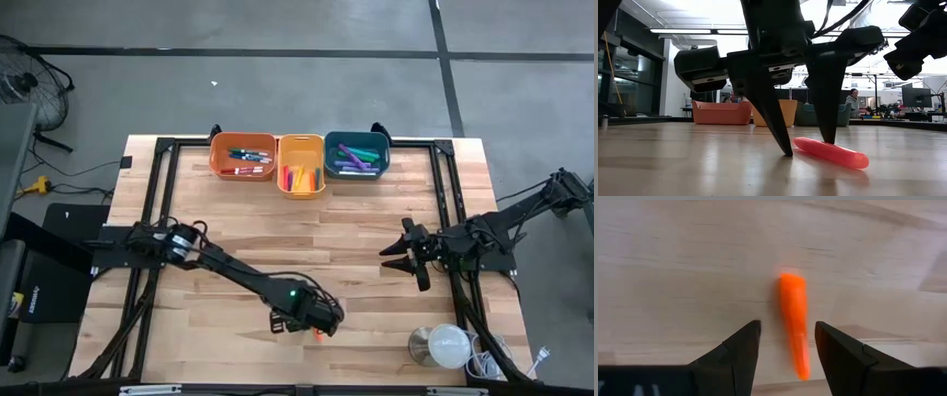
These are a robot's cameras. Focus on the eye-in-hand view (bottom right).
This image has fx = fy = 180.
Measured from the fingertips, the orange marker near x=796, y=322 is 0.8 centimetres away.
